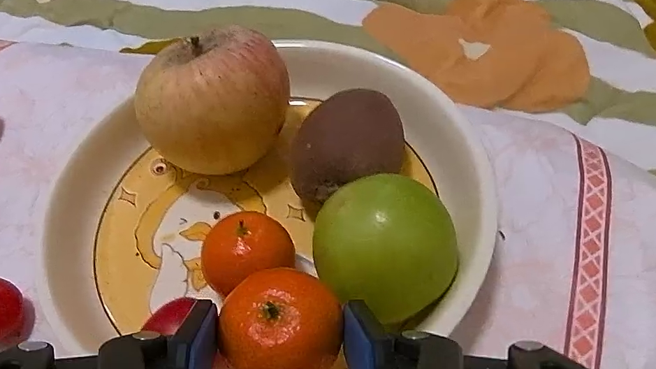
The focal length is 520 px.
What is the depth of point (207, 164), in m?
0.230
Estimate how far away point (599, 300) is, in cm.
18.8
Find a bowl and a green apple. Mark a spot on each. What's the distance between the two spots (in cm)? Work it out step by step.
Bowl: pixel (107, 268), depth ≈ 23.1 cm
Green apple: pixel (386, 246), depth ≈ 16.7 cm
Difference in the image plane ≈ 11.5 cm
Depth difference = 23.1 - 16.7 = 6.4 cm
Straight-line distance = sqrt(difference in the image plane^2 + depth difference^2) = sqrt(11.5^2 + 6.4^2) = 13.2 cm
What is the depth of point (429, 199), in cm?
17.5
